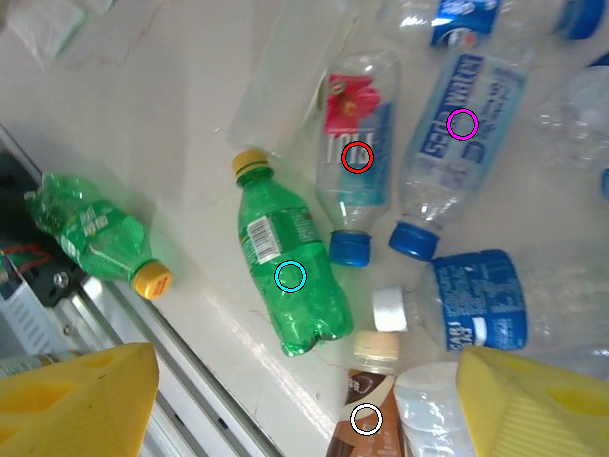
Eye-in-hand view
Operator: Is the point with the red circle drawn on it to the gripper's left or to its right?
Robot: right
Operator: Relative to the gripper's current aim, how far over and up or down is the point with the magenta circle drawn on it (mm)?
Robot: right by 102 and up by 24
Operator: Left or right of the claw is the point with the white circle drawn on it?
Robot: right
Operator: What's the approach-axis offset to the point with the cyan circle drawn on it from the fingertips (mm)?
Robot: 146
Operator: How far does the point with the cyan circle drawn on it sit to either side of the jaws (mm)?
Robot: left by 11
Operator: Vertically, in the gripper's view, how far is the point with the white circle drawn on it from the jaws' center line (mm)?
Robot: down by 148
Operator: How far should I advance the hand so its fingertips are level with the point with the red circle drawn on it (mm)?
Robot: 190
